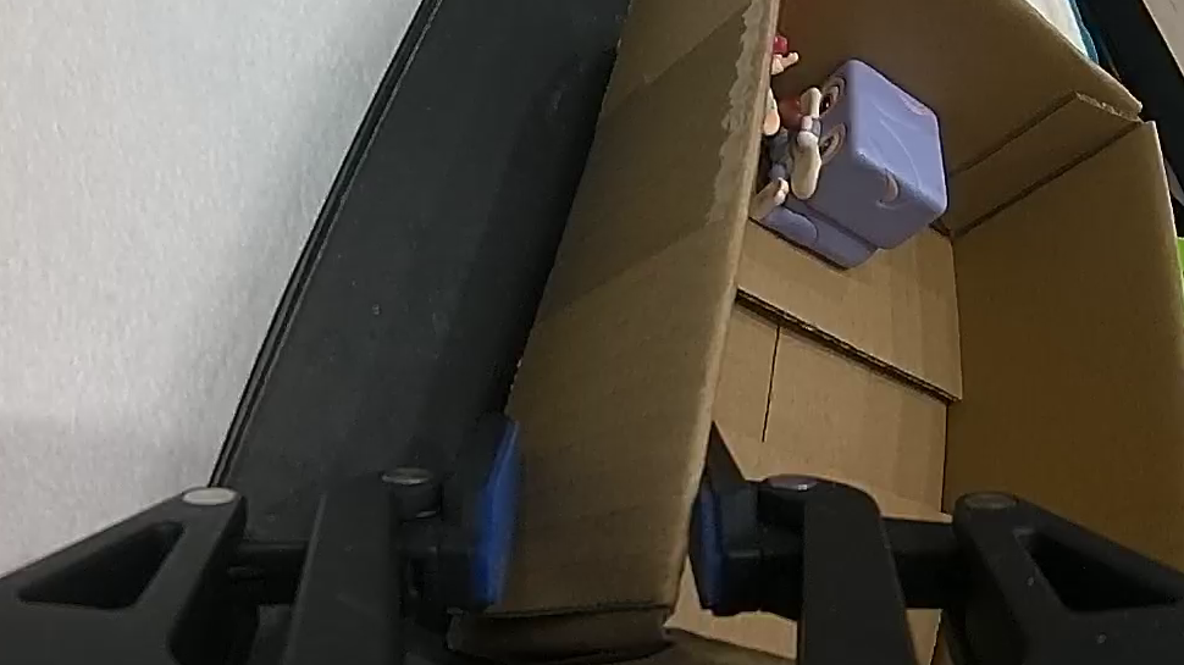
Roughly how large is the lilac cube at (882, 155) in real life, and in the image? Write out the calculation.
Actual span ≈ 4.9 cm
Opposite edges: (872, 243), (892, 83)
Span in the image = √((892 − 872)² + (243 − 83)²) = 161 px
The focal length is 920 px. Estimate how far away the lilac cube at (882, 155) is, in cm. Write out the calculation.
Distance = focal length × actual span ÷ span in the image = 920 × 4.9 ÷ 161 = 28.0 cm
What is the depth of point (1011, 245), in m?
0.28
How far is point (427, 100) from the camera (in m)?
0.25
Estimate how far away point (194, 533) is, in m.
0.08
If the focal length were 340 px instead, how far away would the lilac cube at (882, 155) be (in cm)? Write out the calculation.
Distance = focal length × actual span ÷ span in the image = 340 × 4.9 ÷ 161 = 10.3 cm
